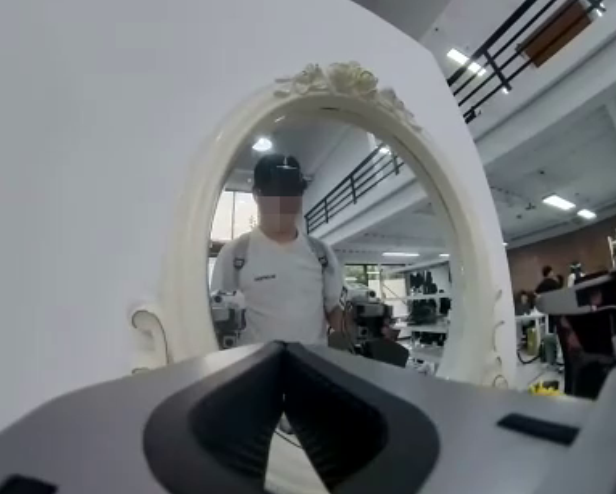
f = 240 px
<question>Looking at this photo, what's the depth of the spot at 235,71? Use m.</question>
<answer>I'd estimate 0.347 meters.</answer>
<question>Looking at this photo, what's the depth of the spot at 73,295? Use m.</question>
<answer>I'd estimate 0.202 meters.</answer>
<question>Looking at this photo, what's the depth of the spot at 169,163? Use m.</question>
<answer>I'd estimate 0.270 meters.</answer>
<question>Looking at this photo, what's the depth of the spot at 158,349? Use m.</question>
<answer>I'd estimate 0.220 meters.</answer>
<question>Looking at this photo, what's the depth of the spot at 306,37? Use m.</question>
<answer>I'd estimate 0.452 meters.</answer>
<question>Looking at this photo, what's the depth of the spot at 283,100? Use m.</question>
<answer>I'd estimate 0.341 meters.</answer>
